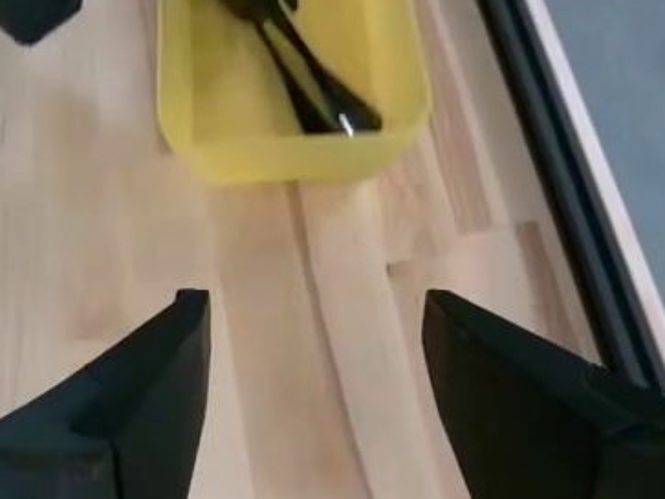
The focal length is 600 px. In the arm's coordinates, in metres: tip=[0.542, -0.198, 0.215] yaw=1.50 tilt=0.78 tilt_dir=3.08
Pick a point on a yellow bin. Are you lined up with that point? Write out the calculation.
Yellow bin: pixel (224, 105)
Spot straight below the gripper: (302, 424)
Gap right in the picture ≈ -0.042 m
Gap up in the picture ≈ 0.174 m
Picture right, in the arm's axes = (cos(yaw), sin(yaw)) = (cos(1.50), sin(1.50)) = (0.071, 0.997)
Picture up, in the arm's axes = (-sin(yaw), cos(yaw)) = (-0.997, 0.071)
Move = gap right × picture right + gap up × picture up = -0.042 × (0.071, 0.997) + 0.174 × (-0.997, 0.071) = (-0.176, -0.030) m
Target = tip + move = (0.542, -0.198) + (-0.176, -0.030) = (0.366, -0.228) m
Distance to move = √((-0.176)² + (-0.030)²) = 0.179 m
Lined up (within 0.02 m)? 0.179 ≥ 0.02, so no
